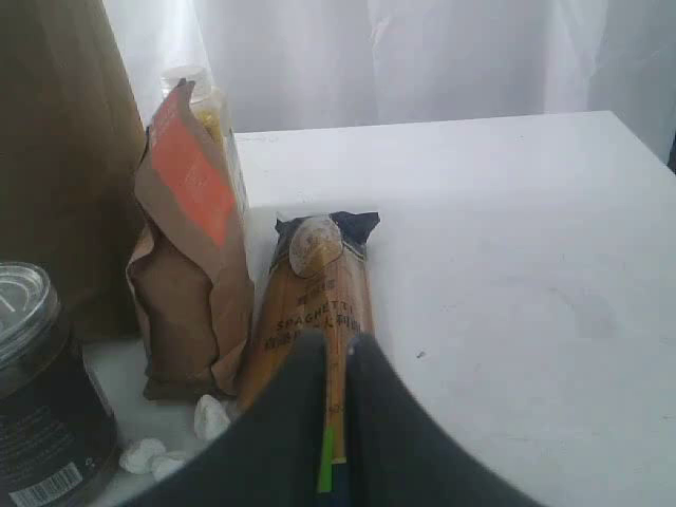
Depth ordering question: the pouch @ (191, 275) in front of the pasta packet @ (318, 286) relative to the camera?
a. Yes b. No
a
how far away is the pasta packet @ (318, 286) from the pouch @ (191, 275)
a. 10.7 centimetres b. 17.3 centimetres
a
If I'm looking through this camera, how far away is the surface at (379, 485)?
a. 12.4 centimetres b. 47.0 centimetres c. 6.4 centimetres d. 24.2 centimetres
c
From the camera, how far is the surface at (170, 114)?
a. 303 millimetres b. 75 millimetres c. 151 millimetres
a
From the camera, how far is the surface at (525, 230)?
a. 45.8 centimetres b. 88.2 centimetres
a
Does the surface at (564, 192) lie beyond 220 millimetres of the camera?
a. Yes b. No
a
